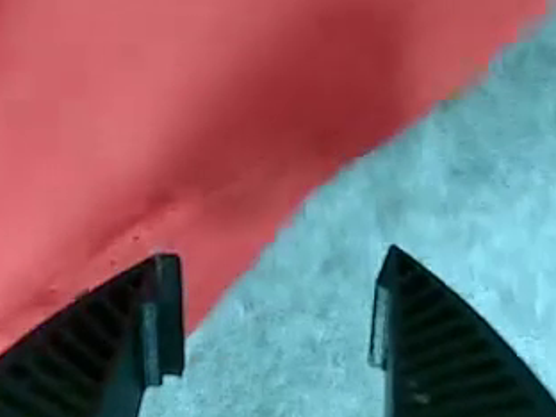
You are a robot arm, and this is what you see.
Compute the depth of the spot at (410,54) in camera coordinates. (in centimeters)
Close to 13.5 cm.

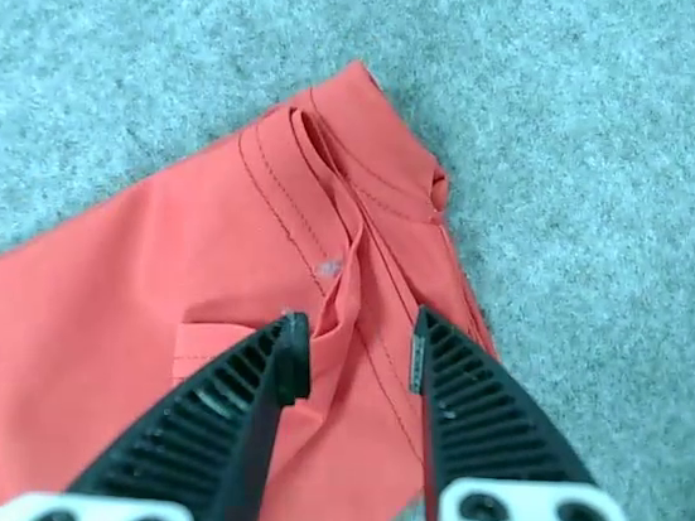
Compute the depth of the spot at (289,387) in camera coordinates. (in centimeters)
Close to 12.2 cm.

